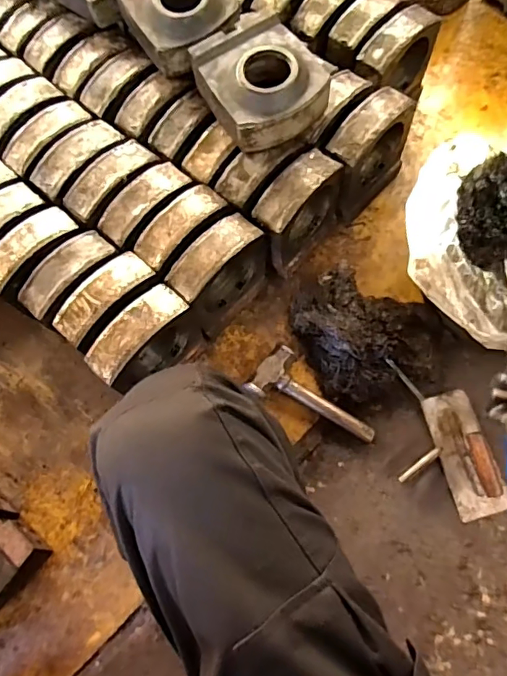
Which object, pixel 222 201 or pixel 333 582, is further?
pixel 222 201

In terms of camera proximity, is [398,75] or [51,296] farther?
[398,75]

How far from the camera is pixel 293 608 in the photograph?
1.027 ft

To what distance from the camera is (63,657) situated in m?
0.740

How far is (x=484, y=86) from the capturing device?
1.050 meters

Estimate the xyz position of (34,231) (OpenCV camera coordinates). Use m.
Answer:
(-0.343, -0.167, 0.754)

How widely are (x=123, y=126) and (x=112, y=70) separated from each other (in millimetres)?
110

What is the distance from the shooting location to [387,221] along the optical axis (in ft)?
3.108

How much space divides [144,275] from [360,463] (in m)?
0.463

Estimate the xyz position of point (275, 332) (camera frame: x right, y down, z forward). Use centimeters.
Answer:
(4.0, -1.1, 88.2)

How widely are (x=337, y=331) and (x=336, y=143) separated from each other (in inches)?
12.21

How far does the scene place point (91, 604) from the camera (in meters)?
0.759

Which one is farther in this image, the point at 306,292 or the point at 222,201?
the point at 306,292

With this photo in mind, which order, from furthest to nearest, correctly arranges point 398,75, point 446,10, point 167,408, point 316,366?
point 446,10, point 398,75, point 316,366, point 167,408

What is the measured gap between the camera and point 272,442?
1.195 ft

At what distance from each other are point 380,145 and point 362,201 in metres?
0.105

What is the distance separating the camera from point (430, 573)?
750 mm

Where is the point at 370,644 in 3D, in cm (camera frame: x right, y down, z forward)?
(8.1, 21.1, 33.1)

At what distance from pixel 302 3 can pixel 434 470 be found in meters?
0.870

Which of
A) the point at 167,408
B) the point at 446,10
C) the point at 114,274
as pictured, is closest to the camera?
the point at 167,408

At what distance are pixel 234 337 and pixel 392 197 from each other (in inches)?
16.91

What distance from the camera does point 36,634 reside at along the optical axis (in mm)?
756

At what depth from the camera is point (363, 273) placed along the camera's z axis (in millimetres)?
916
